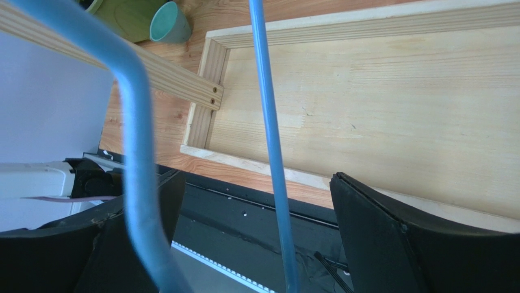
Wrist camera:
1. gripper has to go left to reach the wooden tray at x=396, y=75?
no
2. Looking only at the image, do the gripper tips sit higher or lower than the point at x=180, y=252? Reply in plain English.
In the image, the gripper tips appear higher than the point at x=180, y=252.
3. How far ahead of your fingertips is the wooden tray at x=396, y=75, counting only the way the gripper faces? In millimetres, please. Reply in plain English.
The axial distance from the jaws to the wooden tray at x=396, y=75 is 207 mm.
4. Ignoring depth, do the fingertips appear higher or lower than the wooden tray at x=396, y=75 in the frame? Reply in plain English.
In the frame, the fingertips appear lower than the wooden tray at x=396, y=75.
